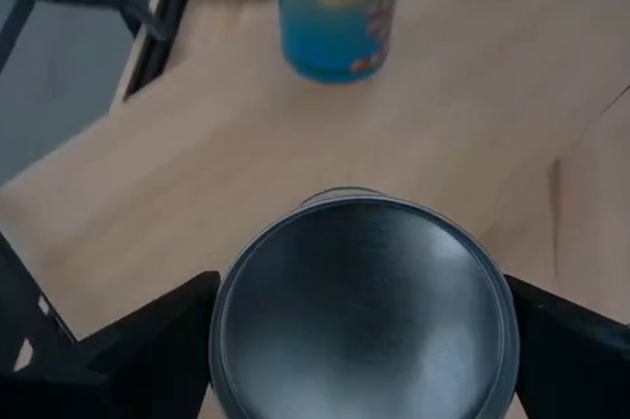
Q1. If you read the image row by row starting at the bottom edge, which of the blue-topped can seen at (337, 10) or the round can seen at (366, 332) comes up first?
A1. The round can

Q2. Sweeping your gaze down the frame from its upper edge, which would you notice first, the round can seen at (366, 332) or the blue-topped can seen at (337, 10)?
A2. The blue-topped can

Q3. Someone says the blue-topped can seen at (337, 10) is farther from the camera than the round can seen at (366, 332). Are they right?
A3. Yes

